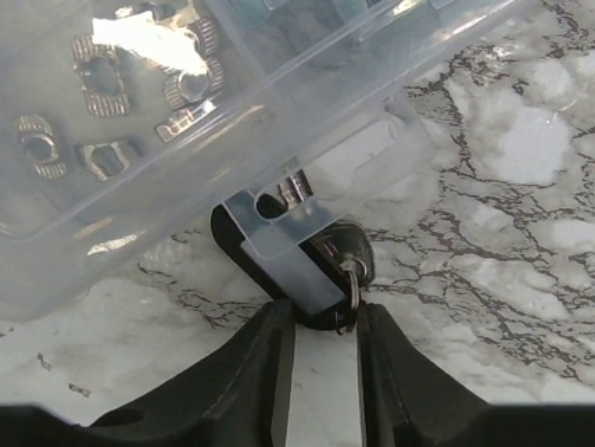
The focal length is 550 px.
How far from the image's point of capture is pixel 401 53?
130mm

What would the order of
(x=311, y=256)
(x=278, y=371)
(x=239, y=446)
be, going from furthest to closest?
(x=311, y=256) → (x=278, y=371) → (x=239, y=446)

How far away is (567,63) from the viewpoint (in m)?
0.136

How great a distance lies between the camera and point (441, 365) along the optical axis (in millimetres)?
162

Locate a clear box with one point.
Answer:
(68, 18)

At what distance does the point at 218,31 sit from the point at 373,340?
7.7 centimetres

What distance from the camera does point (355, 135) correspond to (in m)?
0.140

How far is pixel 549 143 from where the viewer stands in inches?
5.59

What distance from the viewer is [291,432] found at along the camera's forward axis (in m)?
0.167

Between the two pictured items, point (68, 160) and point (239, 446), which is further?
point (68, 160)

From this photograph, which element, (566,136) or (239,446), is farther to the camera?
(566,136)

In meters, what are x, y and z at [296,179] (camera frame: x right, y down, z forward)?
(0.000, -0.011, 0.142)

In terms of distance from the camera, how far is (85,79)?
0.427 feet

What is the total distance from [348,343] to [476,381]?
0.143ft

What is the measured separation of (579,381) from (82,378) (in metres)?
0.152

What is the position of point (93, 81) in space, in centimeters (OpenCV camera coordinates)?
(-4.6, -3.2, 13.0)

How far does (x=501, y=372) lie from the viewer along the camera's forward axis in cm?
16.3
